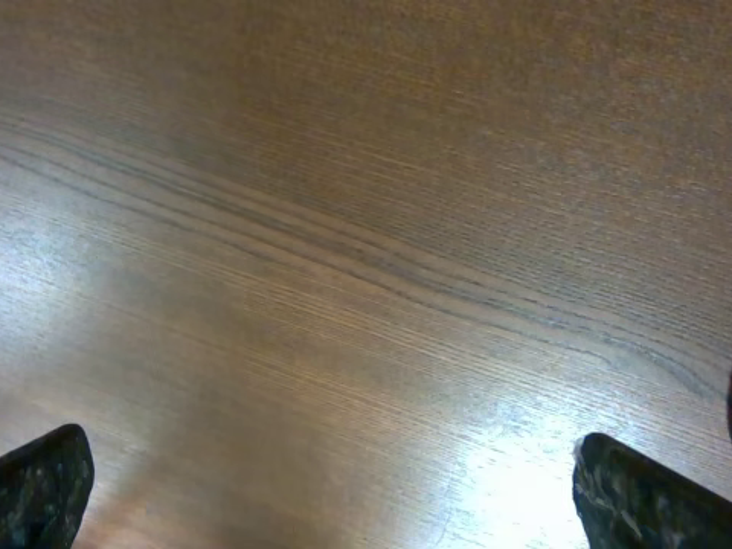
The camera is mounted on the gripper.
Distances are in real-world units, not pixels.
The direct distance between the spot at pixel column 282, row 29 and the spot at pixel column 195, row 156 works out to 8.1cm.
In the real scene, the spot at pixel column 398, row 446 and the spot at pixel column 322, row 231 are separated by 14.0cm, point to point.
The camera is separated from the spot at pixel column 195, row 156 by 26.7cm.
In camera coordinates, the spot at pixel column 282, row 29 has a depth of 23.9cm.
For the spot at pixel column 398, row 446 versus the spot at pixel column 490, row 195, the deeper object is the spot at pixel column 398, row 446.
From where the picture was taken, the spot at pixel column 322, row 231 is about 26.8cm away.
